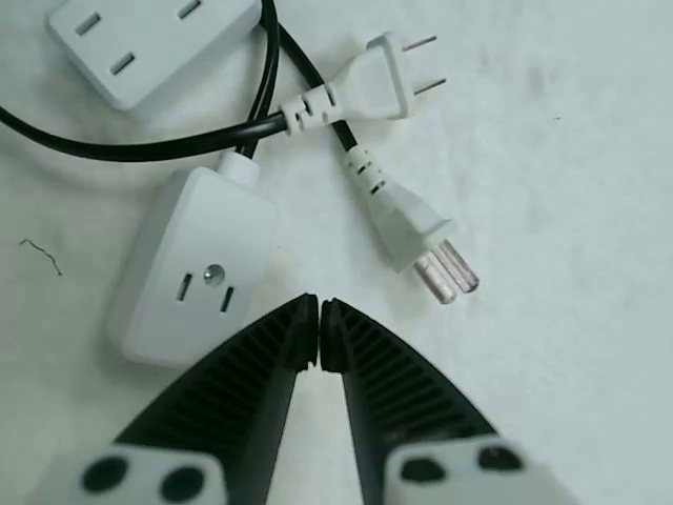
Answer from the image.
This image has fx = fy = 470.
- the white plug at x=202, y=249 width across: 33 millimeters
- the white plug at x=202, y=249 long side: 55 millimeters
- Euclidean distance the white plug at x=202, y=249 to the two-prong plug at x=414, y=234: 54 millimeters
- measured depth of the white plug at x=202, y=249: 115 millimeters
